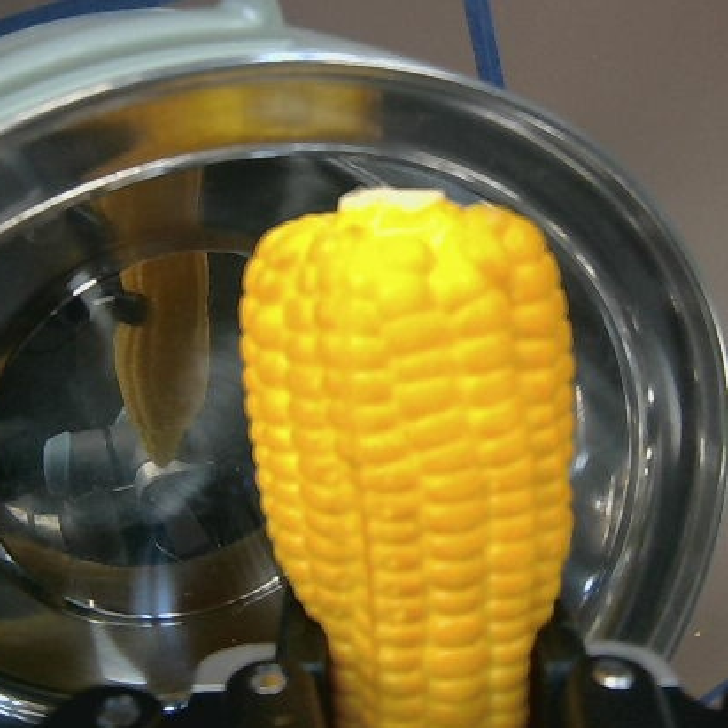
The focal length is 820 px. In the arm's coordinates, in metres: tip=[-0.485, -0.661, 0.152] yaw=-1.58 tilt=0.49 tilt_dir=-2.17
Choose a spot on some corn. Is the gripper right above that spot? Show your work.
Corn: pixel (410, 362)
Where the gripper would land: (246, 384)
Gap right in the picture ≈ -0.014 m (measured in the arm's xy plane; from this camera angle, the point appears right of the landing spot)
Gap up in the picture ≈ 0.064 m
Picture right, in the arm's axes = (cos(yaw), sin(yaw)) = (cos(-1.58), sin(-1.58)) = (-0.009, -1.000)
Picture up, in the arm's axes = (-sin(yaw), cos(yaw)) = (1.000, -0.009)
Move = gap right × picture right + gap up × picture up = -0.014 × (-0.009, -1.000) + 0.064 × (1.000, -0.009) = (0.064, 0.013) m
Target = tip + move = (-0.485, -0.661) + (0.064, 0.013) = (-0.421, -0.648) m
Distance to move = √(0.064² + 0.013²) = 0.065 m
Lined up (within 0.02 m)? 0.065 ≥ 0.02, so no
